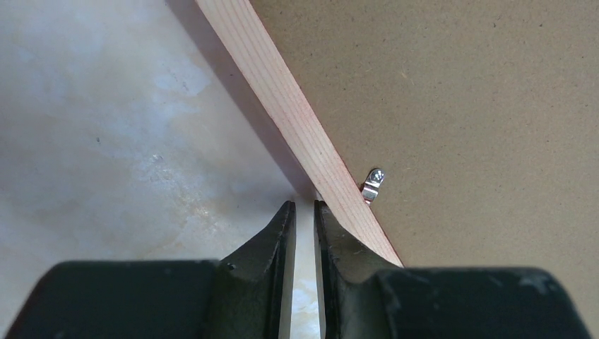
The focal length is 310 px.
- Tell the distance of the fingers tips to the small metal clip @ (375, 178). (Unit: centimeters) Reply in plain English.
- 3.7 cm.
